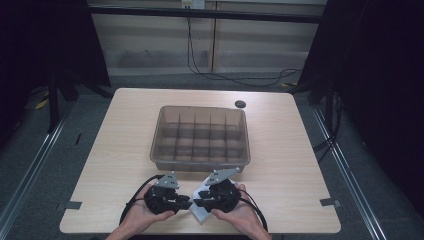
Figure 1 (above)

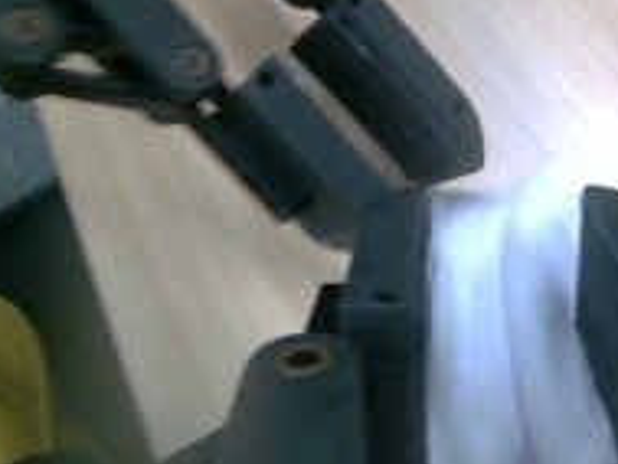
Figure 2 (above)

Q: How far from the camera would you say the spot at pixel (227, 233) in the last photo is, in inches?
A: around 7 in
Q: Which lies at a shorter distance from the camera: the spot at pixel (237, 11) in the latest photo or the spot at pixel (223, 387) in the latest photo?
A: the spot at pixel (223, 387) in the latest photo
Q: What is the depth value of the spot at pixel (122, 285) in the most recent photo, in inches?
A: around 7 in
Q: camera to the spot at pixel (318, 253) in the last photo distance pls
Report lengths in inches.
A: around 7 in
